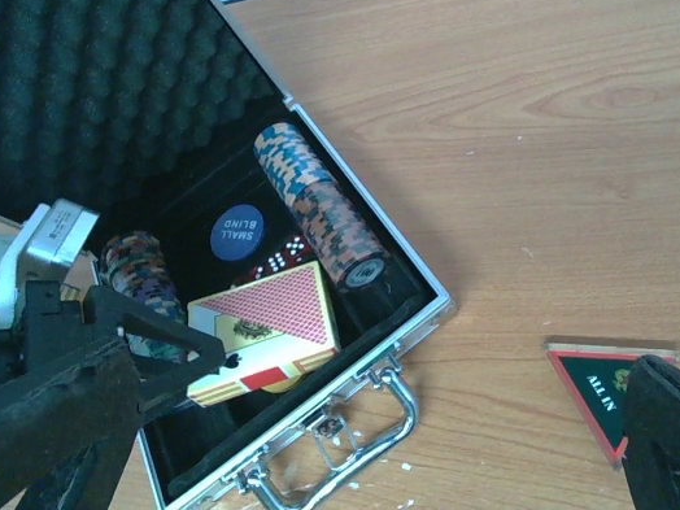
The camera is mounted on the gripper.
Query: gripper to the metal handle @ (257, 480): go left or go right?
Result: Should be left.
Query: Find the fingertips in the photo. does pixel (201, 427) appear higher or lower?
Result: In the photo, pixel (201, 427) appears lower than the fingertips.
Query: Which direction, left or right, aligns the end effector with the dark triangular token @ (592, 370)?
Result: That's right.
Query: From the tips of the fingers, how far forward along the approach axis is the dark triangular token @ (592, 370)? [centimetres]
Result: 12.6 centimetres ahead.
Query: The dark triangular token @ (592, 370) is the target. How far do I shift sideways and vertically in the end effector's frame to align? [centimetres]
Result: Move the gripper 11.1 centimetres to the right and 13.3 centimetres down.
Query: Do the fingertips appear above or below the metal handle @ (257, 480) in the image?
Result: In the image, the fingertips are above the metal handle @ (257, 480).
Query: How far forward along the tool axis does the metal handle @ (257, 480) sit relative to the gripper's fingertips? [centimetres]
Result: Roughly 10.4 centimetres ahead of the tips.
